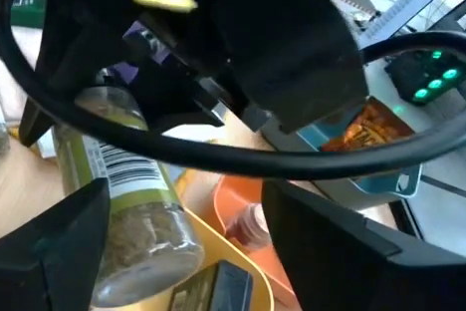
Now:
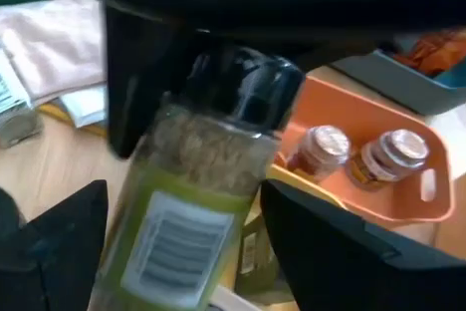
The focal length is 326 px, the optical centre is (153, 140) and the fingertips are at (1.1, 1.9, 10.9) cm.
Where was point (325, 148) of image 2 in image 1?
[260, 224]
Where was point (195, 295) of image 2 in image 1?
out of view
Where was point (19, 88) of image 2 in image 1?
out of view
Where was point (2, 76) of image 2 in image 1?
out of view
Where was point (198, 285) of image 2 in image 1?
out of view
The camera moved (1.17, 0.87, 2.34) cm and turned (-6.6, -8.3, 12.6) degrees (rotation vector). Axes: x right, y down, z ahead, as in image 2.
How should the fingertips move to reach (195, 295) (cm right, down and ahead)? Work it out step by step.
Same point in image 1: out of view, so can't triangulate
Depth: about 9.0 cm
Right of the camera = (x - centre x) * depth / focal length = (195 - 153) * 9.0 / 326 = 1.2 cm
Down from the camera = (y - centre y) * depth / focal length = (295 - 140) * 9.0 / 326 = 4.3 cm
From the fingertips = (right, down, depth) - fingertips = (1.2, 4.3, 9.0) - (1.1, 1.9, 10.9) = (0.1, 2.4, -1.9) cm
Between the fingers? maybe
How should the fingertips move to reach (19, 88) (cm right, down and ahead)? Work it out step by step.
Same point in image 1: out of view, so can't triangulate
Depth: about 27.9 cm
Right of the camera = (x - centre x) * depth / focal length = (19 - 153) * 27.9 / 326 = -11.5 cm
Down from the camera = (y - centre y) * depth / focal length = (88 - 140) * 27.9 / 326 = -4.5 cm
From the fingertips = (right, down, depth) - fingertips = (-11.5, -4.5, 27.9) - (1.1, 1.9, 10.9) = (-12.6, -6.4, 17.0) cm
Between the fingers? no
